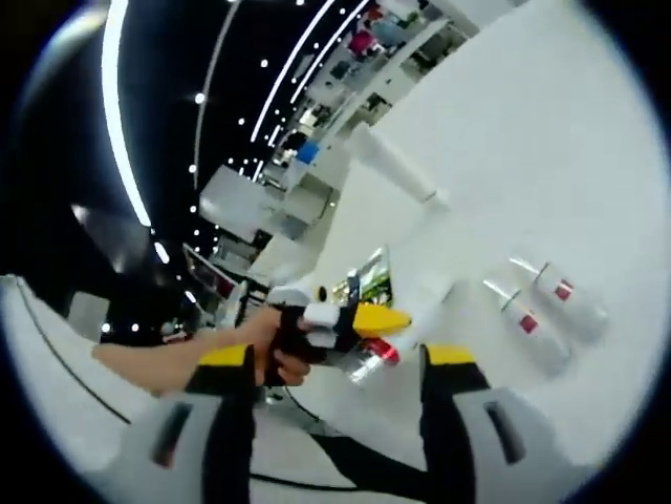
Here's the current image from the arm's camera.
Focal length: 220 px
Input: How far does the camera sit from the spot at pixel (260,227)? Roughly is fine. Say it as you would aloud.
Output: four thousand four hundred seventy-seven millimetres
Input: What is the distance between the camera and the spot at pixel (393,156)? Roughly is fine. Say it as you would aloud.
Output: two hundred seventy-four millimetres
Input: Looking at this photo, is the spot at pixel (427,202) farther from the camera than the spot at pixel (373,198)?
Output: no
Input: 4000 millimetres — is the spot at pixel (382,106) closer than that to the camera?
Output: yes
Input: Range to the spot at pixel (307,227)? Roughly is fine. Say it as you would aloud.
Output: four thousand four hundred thirty-six millimetres
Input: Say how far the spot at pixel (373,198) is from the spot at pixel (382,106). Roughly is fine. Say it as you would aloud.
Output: three thousand one hundred seventy millimetres
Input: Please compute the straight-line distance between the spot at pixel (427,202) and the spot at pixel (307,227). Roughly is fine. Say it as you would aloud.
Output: four thousand one hundred ninety-eight millimetres
